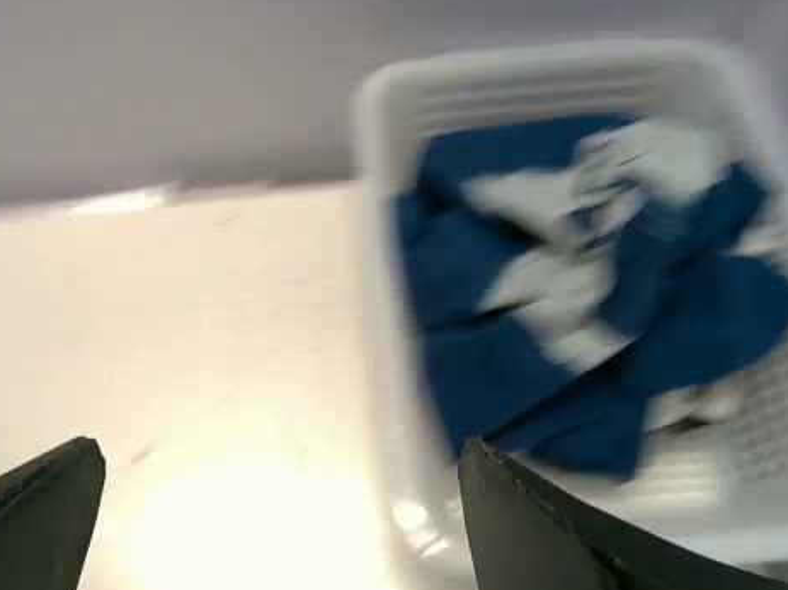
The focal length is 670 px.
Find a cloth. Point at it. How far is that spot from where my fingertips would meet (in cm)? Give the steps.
Where the fingertips would meet: at (280, 455), depth ≈ 14.9 cm
Cloth: at (582, 284), depth ≈ 34.6 cm
Ahead = object depth − fingertip depth = 34.6 − 14.9 = 19.7 cm
Right of the fingertips ≈ 14.9 cm
Down from the fingertips ≈ -6.7 cm
Total distance = √(ahead² + right² + down²) = √(19.7² + 14.9² + (-6.7)²) = 25.6 cm
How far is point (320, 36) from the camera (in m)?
0.445
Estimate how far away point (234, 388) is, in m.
0.490
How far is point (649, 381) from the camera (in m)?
0.355
